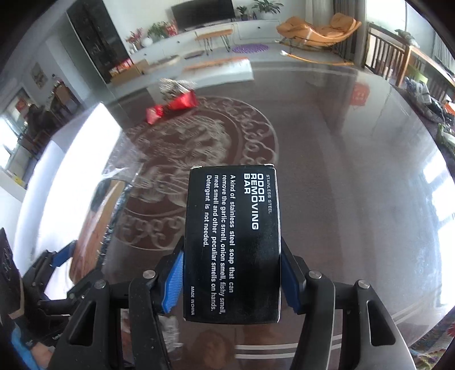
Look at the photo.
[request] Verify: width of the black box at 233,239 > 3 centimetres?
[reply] yes
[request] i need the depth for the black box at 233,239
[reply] 10.4 centimetres
